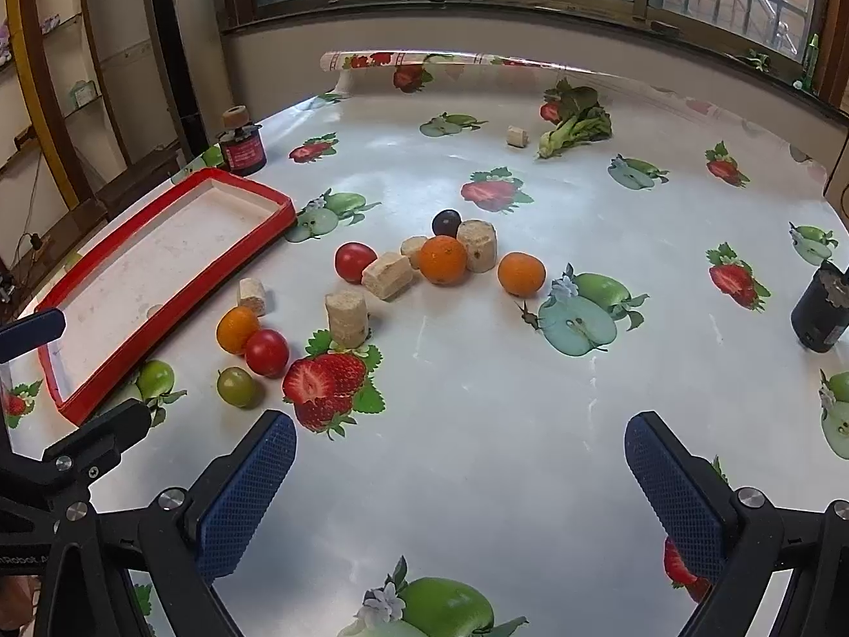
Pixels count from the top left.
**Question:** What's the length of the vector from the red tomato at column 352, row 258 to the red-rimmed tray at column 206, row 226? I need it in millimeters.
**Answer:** 222 millimeters

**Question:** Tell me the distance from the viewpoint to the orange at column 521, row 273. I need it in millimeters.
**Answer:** 286 millimeters

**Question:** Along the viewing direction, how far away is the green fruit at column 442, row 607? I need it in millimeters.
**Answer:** 158 millimeters

